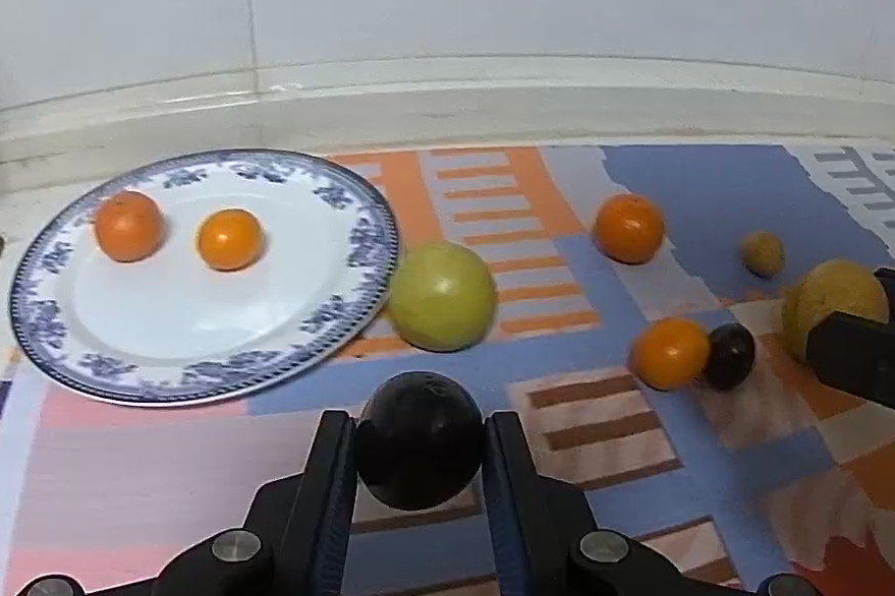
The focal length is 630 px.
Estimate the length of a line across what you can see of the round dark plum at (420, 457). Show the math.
True span: about 2.8 cm
Edge pixels: (420, 371), (420, 511)
Span in the image = 511 - 371 = 140 px
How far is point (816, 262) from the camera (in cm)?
35.0
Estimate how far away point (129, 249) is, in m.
0.321
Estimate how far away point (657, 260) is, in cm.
34.7
